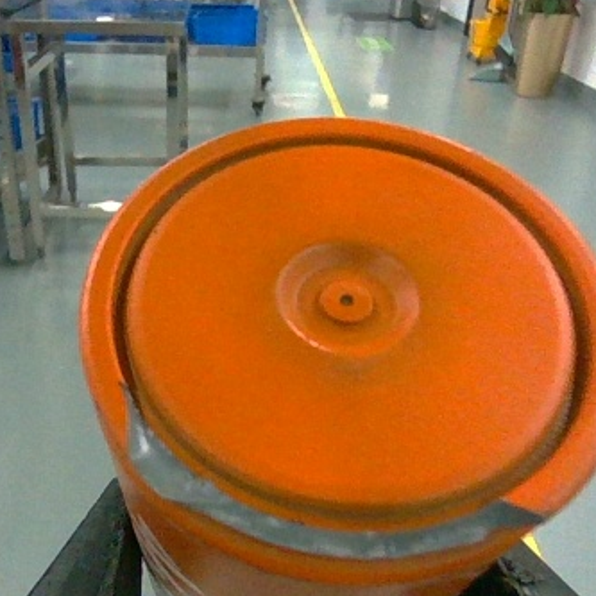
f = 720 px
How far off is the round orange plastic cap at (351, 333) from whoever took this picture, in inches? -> 2.5in.
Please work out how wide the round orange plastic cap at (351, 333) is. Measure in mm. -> 40mm.
